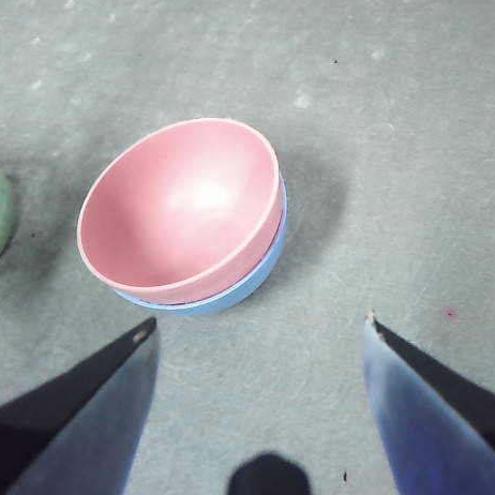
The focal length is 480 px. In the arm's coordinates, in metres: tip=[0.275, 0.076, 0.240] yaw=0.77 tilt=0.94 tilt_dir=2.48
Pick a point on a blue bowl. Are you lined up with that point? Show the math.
Blue bowl: at (237, 291)
Spot straight below the gripper: (317, 453)
Offset right in the image ≈ -0.043 m
Offset up in the image ≈ 0.088 m
Image right, in the arm's axes = (cos(yaw), sin(yaw)) = (cos(0.77), sin(0.77)) = (0.718, 0.696)
Image up, in the arm's axes = (-sin(yaw), cos(yaw)) = (-0.696, 0.718)
Move = offset right × image right + offset up × image up = -0.043 × (0.718, 0.696) + 0.088 × (-0.696, 0.718) = (-0.092, 0.033) m
Target = tip + move = (0.275, 0.076) + (-0.092, 0.033) = (0.183, 0.109) m
Distance to move = √((-0.092)² + 0.033²) = 0.098 m
Lined up (within 0.02 m)? 0.098 ≥ 0.02, so no
